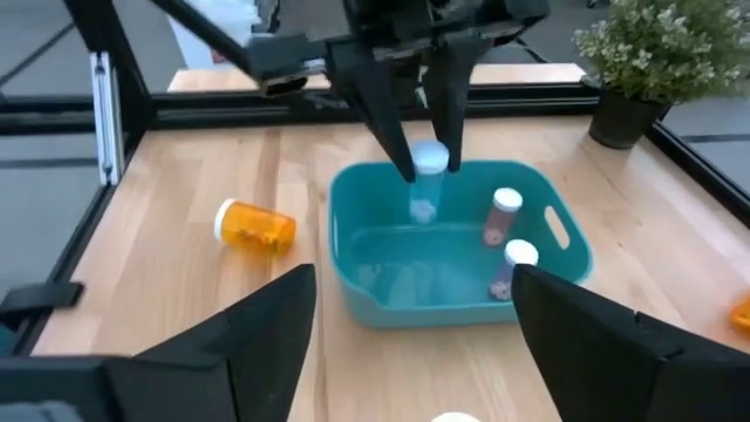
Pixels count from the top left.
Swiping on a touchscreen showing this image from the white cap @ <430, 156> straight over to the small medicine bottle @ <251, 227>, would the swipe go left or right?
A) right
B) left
B
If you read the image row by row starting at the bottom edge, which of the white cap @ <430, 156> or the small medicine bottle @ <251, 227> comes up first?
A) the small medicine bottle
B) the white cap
A
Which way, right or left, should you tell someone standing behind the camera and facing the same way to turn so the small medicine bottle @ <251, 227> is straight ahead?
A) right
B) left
B
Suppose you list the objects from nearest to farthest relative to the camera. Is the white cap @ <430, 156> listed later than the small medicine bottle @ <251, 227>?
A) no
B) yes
A
